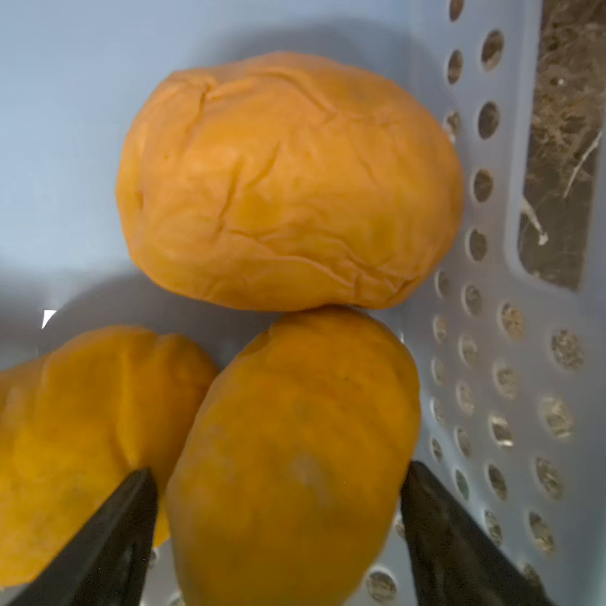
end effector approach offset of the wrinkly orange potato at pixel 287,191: 1.7 cm
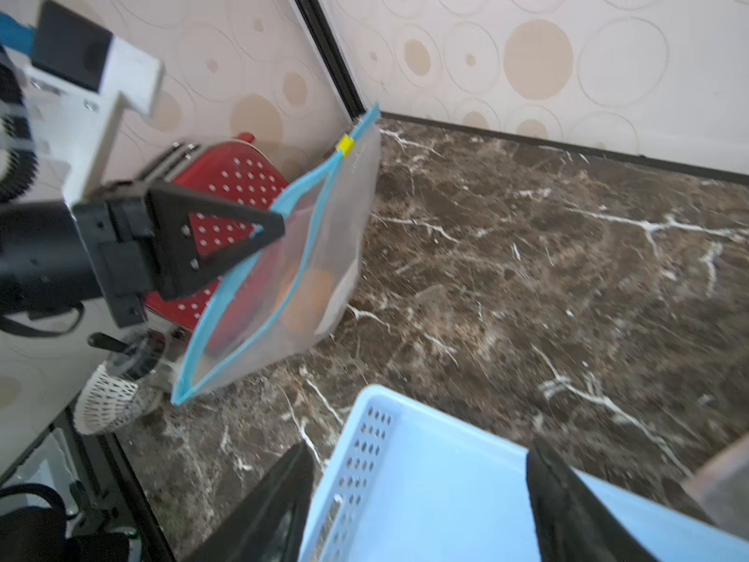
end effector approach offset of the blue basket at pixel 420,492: 13.4 cm
